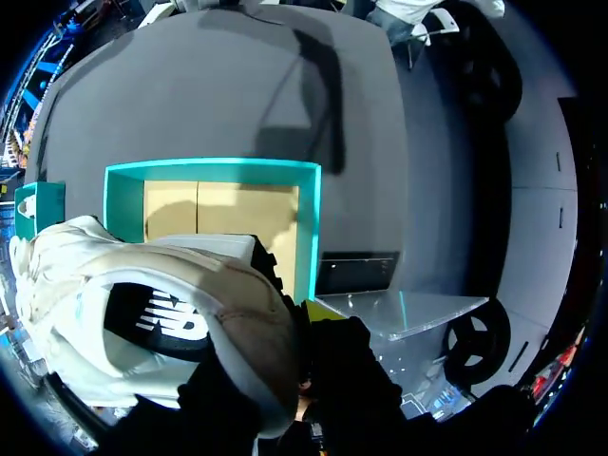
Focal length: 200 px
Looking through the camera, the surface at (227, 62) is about 35.4 centimetres away.
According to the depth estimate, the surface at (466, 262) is 127.1 centimetres from the camera.
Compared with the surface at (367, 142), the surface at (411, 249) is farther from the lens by 69.0 centimetres.
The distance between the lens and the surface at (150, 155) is 35.3 centimetres.
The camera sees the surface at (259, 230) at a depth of 40.8 centimetres.
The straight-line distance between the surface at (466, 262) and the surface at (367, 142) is 163.2 centimetres.
